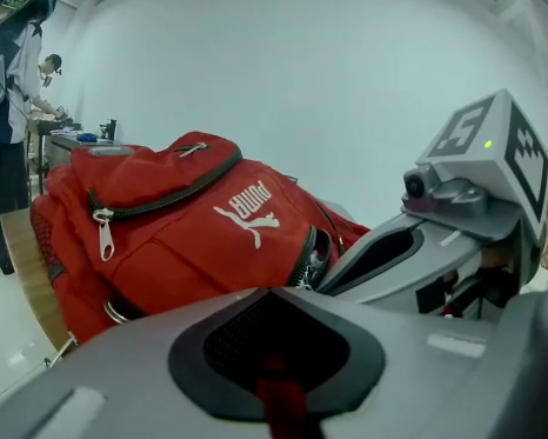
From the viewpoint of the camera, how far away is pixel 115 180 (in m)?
0.118

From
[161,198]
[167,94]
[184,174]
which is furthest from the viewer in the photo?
[167,94]

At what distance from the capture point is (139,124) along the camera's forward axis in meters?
1.045

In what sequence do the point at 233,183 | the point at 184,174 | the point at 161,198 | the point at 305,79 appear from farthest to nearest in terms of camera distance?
the point at 305,79 > the point at 233,183 > the point at 184,174 > the point at 161,198

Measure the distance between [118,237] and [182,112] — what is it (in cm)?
123.7

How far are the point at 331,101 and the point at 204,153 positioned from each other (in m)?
0.922

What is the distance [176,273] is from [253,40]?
130.2 cm

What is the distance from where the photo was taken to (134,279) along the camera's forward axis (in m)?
0.087

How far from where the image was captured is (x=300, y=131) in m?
0.898

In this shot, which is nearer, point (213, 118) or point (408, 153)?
point (408, 153)

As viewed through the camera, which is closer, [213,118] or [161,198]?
[161,198]

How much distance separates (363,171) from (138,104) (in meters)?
1.687

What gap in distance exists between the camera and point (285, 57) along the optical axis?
0.782 m

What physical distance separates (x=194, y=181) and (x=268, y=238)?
8.8 cm

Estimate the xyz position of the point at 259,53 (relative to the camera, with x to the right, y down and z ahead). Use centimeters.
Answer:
(-7.2, -97.6, 79.4)

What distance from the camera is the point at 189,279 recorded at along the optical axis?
0.331 ft

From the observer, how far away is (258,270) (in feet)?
0.437

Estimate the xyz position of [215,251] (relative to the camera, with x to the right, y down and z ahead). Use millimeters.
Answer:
(-40, 22, 118)

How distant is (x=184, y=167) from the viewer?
0.172 meters

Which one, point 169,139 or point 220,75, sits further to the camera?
point 169,139

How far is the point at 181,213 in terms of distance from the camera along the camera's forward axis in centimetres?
12.9

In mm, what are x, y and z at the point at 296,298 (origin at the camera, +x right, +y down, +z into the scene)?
(13, 44, 96)

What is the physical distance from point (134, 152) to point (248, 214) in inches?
6.46
